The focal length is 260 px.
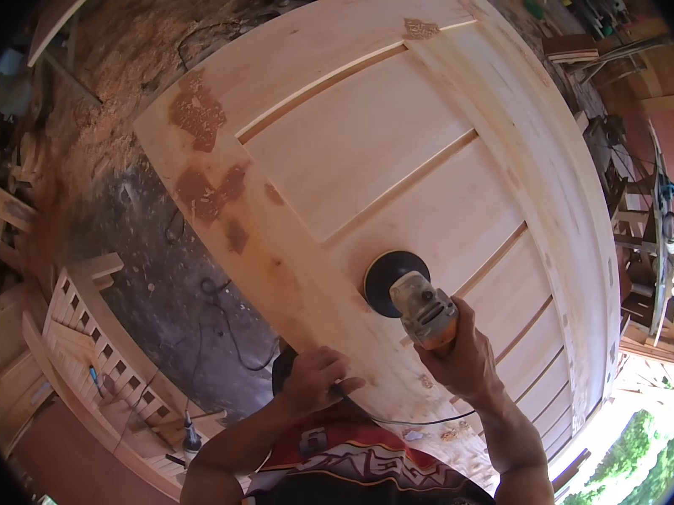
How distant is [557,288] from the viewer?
44.6 centimetres

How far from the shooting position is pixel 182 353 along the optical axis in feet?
3.920

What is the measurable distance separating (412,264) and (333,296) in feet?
0.443

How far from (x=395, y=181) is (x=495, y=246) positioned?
0.231 m

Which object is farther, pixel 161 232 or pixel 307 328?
pixel 161 232

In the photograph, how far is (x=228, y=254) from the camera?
35.8 cm

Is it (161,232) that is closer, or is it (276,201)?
(276,201)

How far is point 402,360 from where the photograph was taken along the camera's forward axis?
16.47 inches

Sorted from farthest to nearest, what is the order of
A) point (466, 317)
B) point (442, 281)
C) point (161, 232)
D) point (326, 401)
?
point (161, 232)
point (442, 281)
point (326, 401)
point (466, 317)

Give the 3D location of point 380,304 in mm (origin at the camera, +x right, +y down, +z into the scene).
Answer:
(70, 84, 410)

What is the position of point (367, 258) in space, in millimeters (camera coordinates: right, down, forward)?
(46, 9, 389)

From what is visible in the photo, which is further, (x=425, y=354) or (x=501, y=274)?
(x=501, y=274)

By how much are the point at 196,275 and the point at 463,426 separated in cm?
129.7

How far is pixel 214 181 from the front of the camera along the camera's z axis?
34.3 centimetres

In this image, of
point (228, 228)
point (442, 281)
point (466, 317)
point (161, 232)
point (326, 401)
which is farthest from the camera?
point (161, 232)

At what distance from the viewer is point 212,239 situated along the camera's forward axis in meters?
0.350

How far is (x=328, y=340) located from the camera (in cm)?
38.7

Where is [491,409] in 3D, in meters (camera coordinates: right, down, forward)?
(0.205, 0.210, 0.254)

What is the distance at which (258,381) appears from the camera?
55.14 inches

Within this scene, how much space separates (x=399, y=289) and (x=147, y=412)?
1.287 m

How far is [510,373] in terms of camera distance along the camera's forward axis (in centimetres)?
46.3

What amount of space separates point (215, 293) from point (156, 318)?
45.8 cm

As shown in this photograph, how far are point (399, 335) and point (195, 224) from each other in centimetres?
36.9
